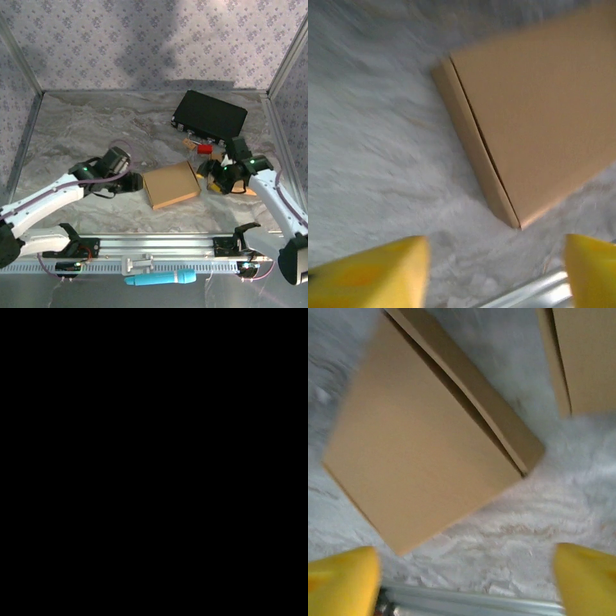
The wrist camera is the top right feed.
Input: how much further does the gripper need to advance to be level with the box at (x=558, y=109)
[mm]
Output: 130
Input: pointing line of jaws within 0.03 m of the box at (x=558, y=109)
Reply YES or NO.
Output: NO
